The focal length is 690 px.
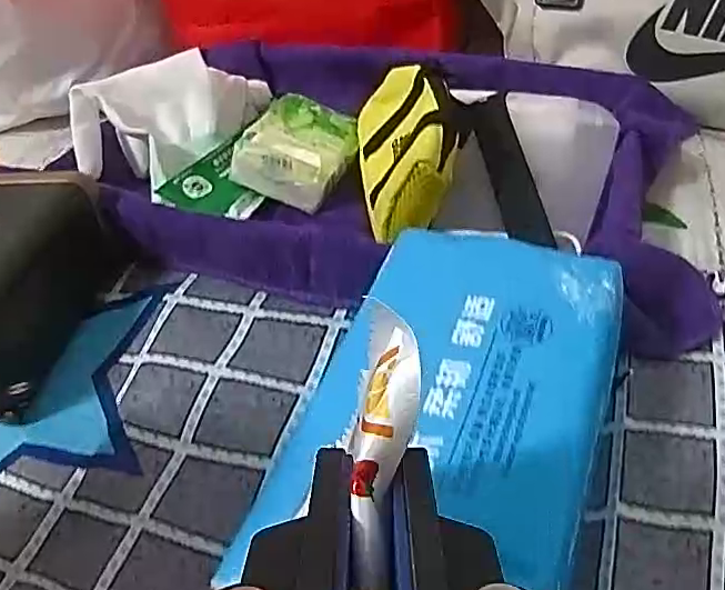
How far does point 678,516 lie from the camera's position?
21.4cm

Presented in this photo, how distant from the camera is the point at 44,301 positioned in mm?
306

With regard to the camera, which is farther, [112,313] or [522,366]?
[112,313]

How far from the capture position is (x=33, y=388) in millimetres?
301

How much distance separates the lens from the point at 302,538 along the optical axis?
0.089 m

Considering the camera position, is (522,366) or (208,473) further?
(208,473)

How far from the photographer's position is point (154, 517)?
0.248m

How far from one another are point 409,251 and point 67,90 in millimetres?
385

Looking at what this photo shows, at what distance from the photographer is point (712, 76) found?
370 millimetres

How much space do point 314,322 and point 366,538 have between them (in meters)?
0.219

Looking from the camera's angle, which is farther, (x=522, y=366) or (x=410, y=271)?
(x=410, y=271)

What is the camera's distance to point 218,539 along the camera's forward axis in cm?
23.9

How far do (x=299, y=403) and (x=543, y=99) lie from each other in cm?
21.3

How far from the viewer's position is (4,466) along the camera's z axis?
27.3 centimetres

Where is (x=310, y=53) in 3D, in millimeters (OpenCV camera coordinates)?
(-38, -175, 474)

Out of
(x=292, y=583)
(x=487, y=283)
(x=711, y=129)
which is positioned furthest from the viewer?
(x=711, y=129)

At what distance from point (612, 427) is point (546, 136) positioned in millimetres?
167

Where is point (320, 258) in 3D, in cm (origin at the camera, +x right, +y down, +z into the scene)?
(-1.9, -1.6, 30.5)

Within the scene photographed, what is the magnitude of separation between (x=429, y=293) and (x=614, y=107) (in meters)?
0.222

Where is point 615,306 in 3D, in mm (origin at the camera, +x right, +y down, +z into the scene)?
(87, 4, 223)

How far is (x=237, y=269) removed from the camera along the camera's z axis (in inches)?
13.11

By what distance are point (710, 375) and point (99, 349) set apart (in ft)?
0.924

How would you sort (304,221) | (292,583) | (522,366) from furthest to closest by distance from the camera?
(304,221) → (522,366) → (292,583)
